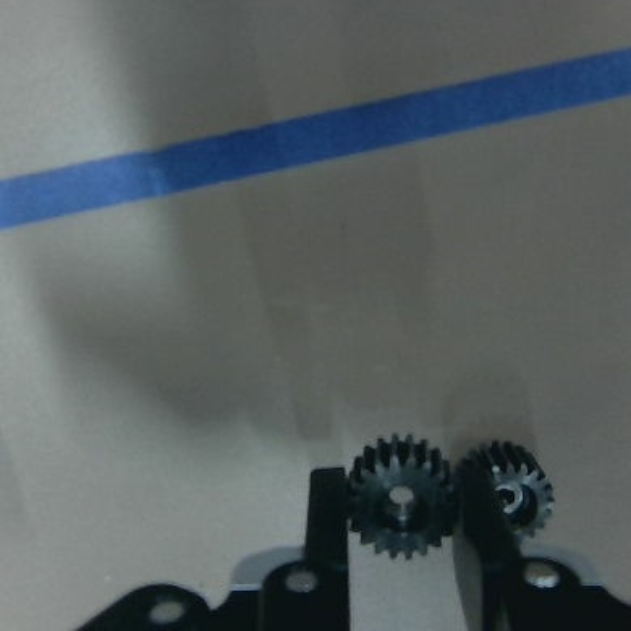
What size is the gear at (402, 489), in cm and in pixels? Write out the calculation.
True size ≈ 2.2 cm
Edges: (399, 437), (406, 556)
Size in pixels = sqrt((406 - 399)^2 + (556 - 437)^2) = 119 px
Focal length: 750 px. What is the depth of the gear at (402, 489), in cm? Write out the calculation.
Distance from the camera = focal length * true size / size in pixels = 750 * 2.2 / 119 = 13.9 cm
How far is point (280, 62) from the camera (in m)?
0.153
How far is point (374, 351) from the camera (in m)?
0.170
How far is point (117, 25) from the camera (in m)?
0.148
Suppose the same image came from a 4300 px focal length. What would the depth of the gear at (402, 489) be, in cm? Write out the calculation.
Distance from the camera = focal length * true size / size in pixels = 4300 * 2.2 / 119 = 79.5 cm
